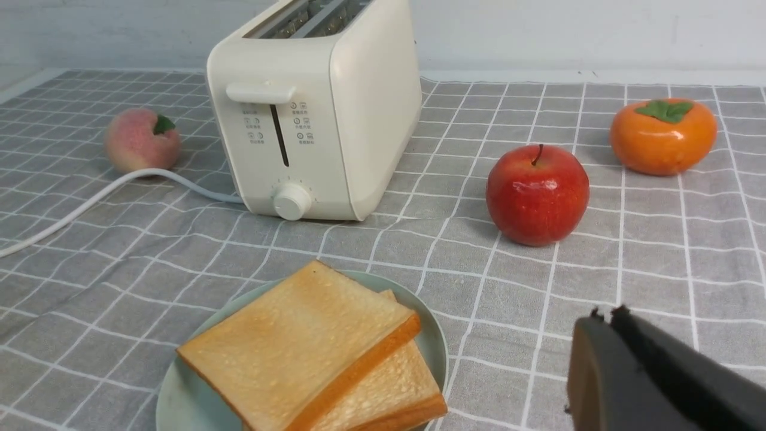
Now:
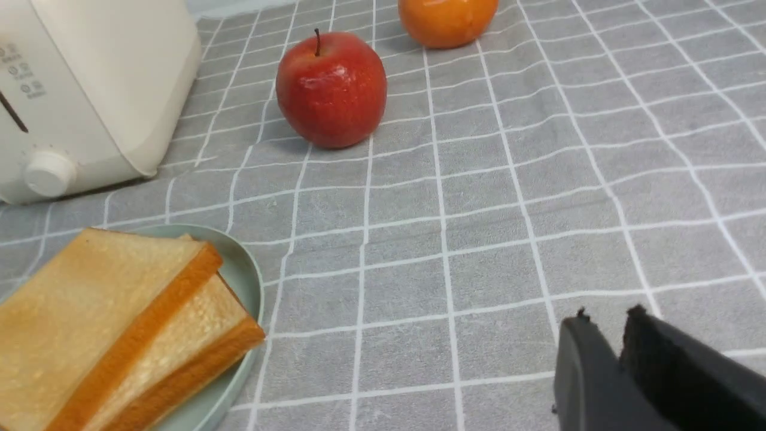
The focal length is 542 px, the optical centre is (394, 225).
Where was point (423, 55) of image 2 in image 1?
[622, 174]
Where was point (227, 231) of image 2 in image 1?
[417, 293]
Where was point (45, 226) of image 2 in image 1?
[273, 239]
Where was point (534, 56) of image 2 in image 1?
[736, 210]
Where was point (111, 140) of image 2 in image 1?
[346, 190]
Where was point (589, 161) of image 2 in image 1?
out of view
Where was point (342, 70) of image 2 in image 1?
[554, 186]
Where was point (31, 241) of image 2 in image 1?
[259, 248]
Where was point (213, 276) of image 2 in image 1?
[411, 340]
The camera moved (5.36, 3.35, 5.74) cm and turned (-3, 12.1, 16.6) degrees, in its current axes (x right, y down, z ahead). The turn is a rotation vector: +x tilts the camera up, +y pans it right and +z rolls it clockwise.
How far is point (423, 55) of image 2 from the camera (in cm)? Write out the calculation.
In image 1: (622, 174)
Lens distortion: small
Corrected for the turn = (622, 174) rotated by (3, -12.1, -16.6) degrees = (473, 105)
Disparity in x = 473 - 423 = 50 px
Pixels from centre = 473 - 394 = 79 px
Depth = (focal length * move right - pixels from centre * move ahead) / disparity = (542 * 5.36 - 79 * 5.74) / 50 = (2905.12 - 453.46) / 50 = 2451.66 / 50 = 49.0 cm
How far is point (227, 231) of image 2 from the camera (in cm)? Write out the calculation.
In image 1: (417, 293)
Lens distortion: small
Corrected for the turn = (417, 293) rotated by (3, -12.1, -16.6) degrees = (318, 272)
Disparity in x = 318 - 227 = 91 px
Pixels from centre = 318 - 394 = -76 px
Depth = (focal length * move right - pixels from centre * move ahead) / disparity = (542 * 5.36 - (-76) * 5.74) / 91 = (2905.12 - (-436.24)) / 91 = 3341.36 / 91 = 36.7 cm
